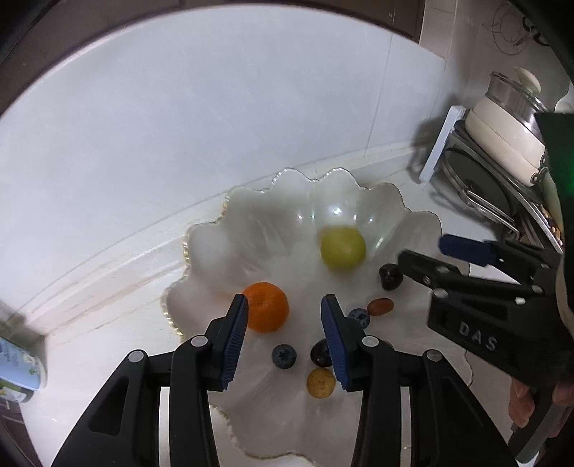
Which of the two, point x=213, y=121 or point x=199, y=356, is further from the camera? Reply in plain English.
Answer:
Point x=213, y=121, it's more distant.
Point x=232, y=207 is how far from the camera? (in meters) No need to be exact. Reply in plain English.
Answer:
That's 0.21 m.
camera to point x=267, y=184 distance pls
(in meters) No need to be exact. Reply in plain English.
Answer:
Maybe 0.24 m.
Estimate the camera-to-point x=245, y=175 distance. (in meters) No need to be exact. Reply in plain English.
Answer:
It's 0.23 m away.
